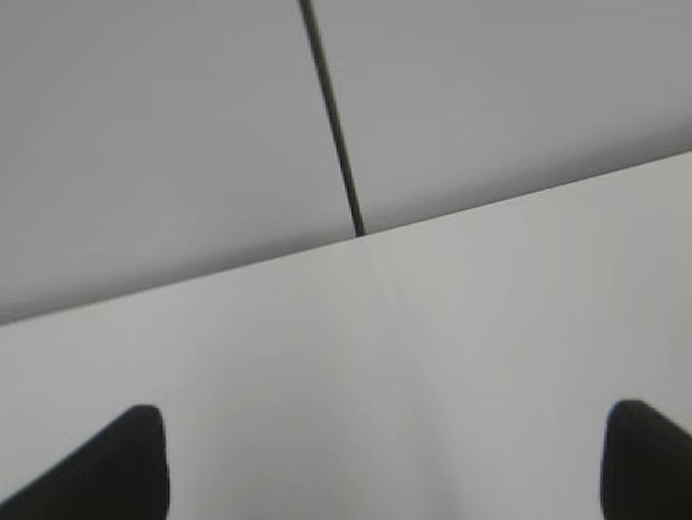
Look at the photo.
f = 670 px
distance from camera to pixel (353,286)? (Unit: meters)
Close to 0.428 metres.

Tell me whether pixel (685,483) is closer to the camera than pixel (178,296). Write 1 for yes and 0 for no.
1

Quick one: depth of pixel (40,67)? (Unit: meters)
The depth is 0.340 metres.

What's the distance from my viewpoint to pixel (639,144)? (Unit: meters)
Depth: 0.466 metres.

